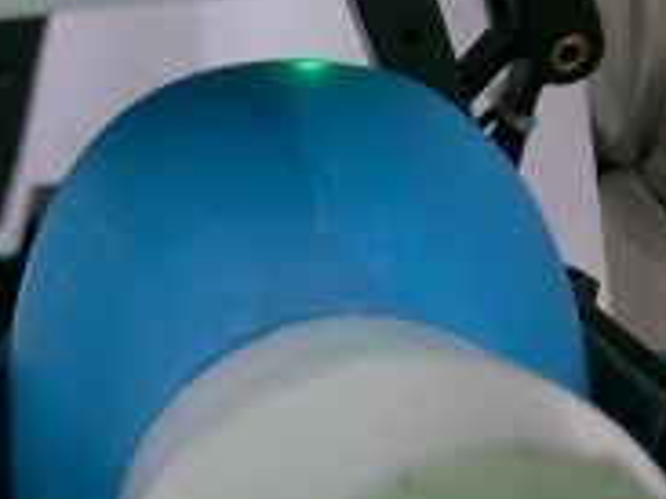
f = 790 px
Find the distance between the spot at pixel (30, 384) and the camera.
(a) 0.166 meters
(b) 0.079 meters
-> b
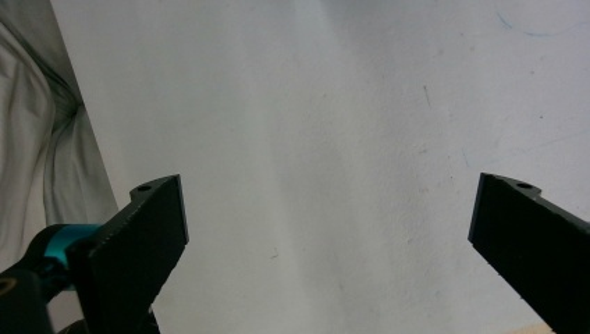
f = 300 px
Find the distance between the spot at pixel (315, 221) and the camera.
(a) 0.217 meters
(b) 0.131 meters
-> a
